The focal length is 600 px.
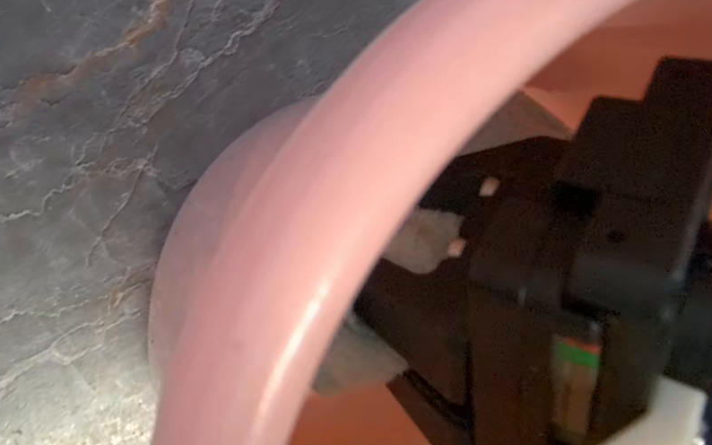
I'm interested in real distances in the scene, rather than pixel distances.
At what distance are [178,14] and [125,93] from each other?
39 millimetres

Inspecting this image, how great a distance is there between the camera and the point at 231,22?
0.249m

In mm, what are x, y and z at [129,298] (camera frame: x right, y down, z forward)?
(-93, 31, 241)

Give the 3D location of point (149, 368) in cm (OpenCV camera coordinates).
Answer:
(-8.6, 5.8, 24.7)

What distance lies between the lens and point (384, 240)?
0.212 feet

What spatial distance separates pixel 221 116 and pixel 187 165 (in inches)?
0.96

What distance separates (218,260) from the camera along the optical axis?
66 millimetres

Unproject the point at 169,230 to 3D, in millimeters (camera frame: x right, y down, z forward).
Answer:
(-77, 4, 246)

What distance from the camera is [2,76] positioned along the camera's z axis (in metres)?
0.210

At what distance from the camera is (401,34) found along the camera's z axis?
0.069 meters

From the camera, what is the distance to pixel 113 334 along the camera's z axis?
0.239 meters

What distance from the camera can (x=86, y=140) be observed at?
0.745ft

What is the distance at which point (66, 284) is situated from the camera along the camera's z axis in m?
0.229

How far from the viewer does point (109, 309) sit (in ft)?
0.780
